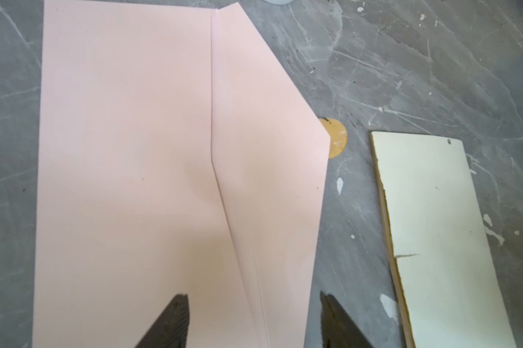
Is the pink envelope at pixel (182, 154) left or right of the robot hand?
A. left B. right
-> A. left
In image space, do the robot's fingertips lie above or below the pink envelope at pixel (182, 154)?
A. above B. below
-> B. below
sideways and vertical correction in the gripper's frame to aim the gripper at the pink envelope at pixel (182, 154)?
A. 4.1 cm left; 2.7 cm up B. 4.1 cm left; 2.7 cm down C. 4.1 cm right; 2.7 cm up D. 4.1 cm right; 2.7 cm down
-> A. 4.1 cm left; 2.7 cm up
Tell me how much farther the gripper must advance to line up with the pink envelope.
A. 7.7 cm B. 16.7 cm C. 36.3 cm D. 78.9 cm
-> A. 7.7 cm
